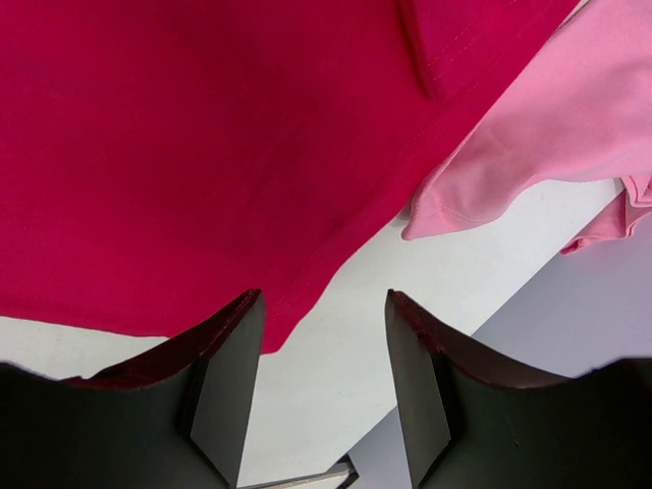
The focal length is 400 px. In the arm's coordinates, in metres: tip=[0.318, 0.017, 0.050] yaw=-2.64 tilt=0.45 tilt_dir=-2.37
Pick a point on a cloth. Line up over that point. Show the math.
Cloth: pixel (202, 152)
Spot straight below the gripper: (279, 225)
Gap right in the image: about -0.025 m
Gap up in the image: about 0.043 m
Image right, in the arm's axes = (cos(yaw), sin(yaw)) = (cos(-2.64), sin(-2.64)) = (-0.877, -0.481)
Image up, in the arm's axes = (-sin(yaw), cos(yaw)) = (0.481, -0.877)
Move = gap right * image right + gap up * image up = -0.025 * (-0.877, -0.481) + 0.043 * (0.481, -0.877) = (0.043, -0.026) m
New position = tip + move = (0.318, 0.017) + (0.043, -0.026) = (0.361, -0.009) m
Length of the move = sqrt(0.043^2 + (-0.026)^2) = 0.050 m
Lined up before the move (within 0.02 m)? 0.050 >= 0.02, so no
